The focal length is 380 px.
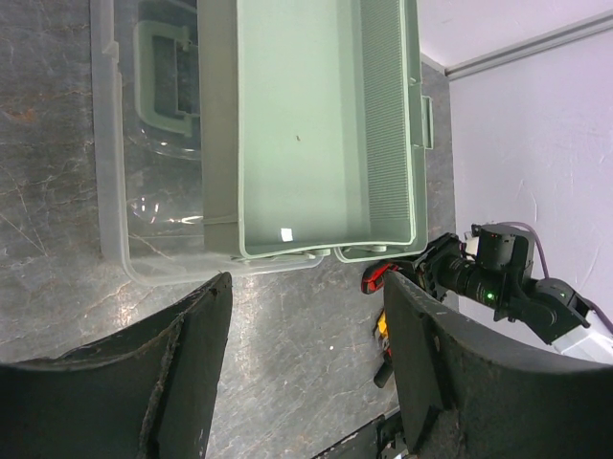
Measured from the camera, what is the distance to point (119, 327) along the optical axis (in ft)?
1.200

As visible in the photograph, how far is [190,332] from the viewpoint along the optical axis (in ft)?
0.315

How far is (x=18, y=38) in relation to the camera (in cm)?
31.7

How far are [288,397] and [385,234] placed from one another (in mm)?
310

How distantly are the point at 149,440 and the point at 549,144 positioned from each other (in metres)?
0.944

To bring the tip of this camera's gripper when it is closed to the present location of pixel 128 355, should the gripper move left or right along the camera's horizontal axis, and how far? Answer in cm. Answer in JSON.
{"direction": "left", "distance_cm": 3.2}

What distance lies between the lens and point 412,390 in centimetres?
10.5

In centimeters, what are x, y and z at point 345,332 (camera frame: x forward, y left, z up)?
(60.6, -5.3, -16.4)

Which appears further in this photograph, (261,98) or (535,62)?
(535,62)

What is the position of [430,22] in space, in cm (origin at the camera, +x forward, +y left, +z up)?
(73.4, -23.4, 41.2)

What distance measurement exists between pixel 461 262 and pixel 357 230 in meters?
0.325

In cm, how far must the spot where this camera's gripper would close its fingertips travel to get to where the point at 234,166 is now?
8.5

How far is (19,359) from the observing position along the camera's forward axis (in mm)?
310

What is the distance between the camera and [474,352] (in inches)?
2.69

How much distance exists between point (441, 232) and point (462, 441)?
2.718 ft

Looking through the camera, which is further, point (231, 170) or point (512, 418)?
point (231, 170)

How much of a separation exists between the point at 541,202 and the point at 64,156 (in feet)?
2.870

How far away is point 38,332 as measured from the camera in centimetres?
32.0

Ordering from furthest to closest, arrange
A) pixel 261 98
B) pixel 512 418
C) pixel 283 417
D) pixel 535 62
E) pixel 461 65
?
pixel 461 65
pixel 535 62
pixel 283 417
pixel 261 98
pixel 512 418

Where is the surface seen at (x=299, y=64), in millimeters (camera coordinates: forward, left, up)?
(283, 10, 126)

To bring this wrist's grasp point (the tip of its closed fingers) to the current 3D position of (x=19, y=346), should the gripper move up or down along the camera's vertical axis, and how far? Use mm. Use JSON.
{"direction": "down", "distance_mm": 78}

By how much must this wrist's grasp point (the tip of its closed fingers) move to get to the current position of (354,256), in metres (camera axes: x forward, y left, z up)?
(0.185, -0.040, -0.004)

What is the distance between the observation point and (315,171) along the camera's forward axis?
293mm

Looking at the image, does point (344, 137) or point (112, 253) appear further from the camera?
point (112, 253)

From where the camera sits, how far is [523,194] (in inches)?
33.25

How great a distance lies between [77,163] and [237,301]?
228 millimetres

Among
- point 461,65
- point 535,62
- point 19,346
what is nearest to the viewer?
point 19,346
